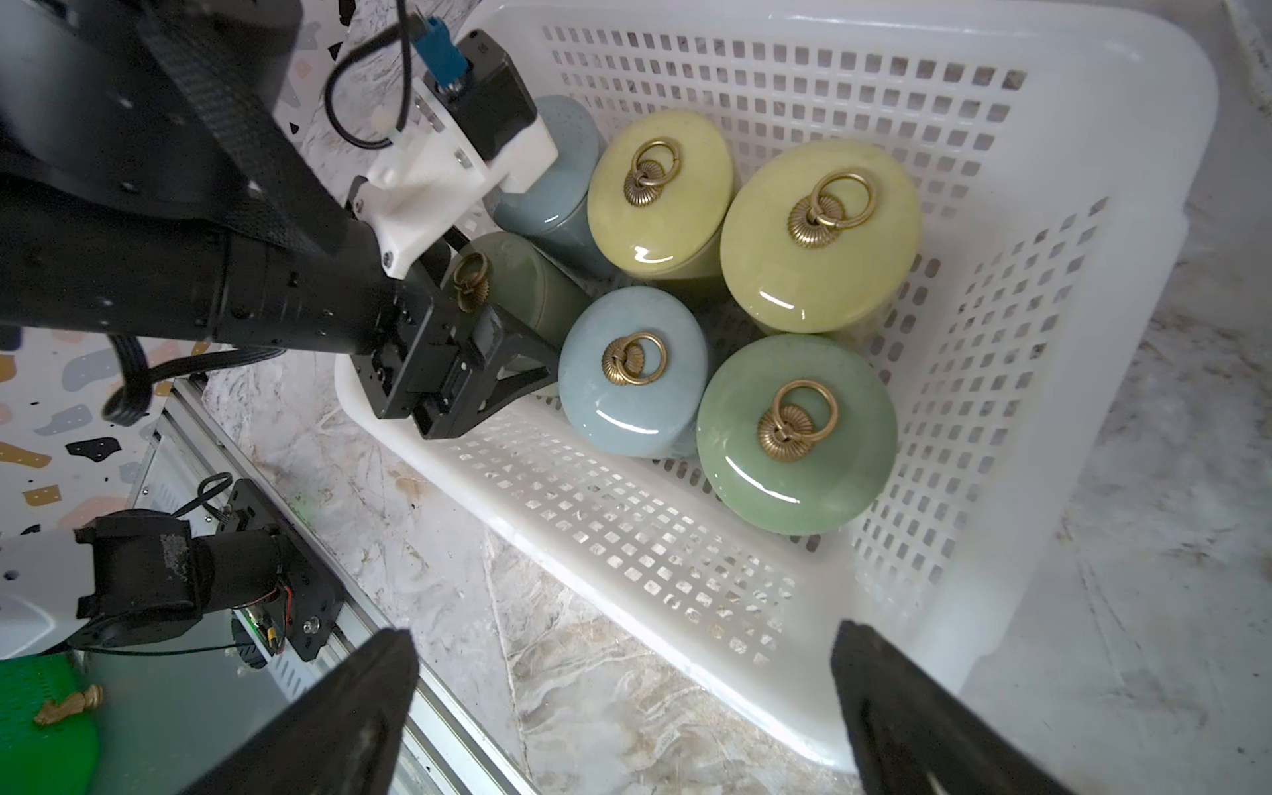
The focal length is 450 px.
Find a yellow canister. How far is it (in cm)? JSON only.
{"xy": [823, 224], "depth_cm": 18.0}
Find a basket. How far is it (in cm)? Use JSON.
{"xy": [1040, 111], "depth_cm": 17.5}
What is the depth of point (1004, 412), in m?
0.164
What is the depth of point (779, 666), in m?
0.174
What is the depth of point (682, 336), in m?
0.213
